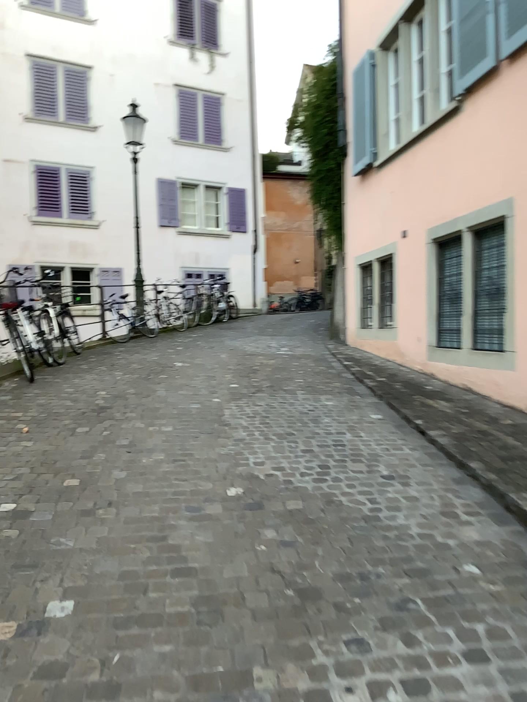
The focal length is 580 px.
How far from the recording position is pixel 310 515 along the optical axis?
9.42 feet

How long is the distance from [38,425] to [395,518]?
271cm

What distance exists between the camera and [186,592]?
7.23 ft

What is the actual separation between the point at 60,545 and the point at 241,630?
3.19 feet

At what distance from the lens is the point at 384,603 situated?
215cm

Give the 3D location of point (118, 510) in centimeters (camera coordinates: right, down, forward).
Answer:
(-71, 82, 288)

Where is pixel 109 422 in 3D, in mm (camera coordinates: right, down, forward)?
(-1136, 589, 4352)

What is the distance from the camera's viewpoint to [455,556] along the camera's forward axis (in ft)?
8.17

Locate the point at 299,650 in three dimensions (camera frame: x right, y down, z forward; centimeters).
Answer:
(12, 100, 190)

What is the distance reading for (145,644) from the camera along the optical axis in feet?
6.27

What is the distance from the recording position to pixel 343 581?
2297mm

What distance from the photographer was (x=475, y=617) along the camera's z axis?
2.07 meters

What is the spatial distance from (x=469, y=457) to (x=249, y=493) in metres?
1.42

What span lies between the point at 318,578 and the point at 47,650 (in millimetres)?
1016

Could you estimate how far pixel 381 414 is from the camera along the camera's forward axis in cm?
477

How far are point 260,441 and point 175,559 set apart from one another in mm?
1625

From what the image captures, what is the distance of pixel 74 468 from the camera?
342 centimetres
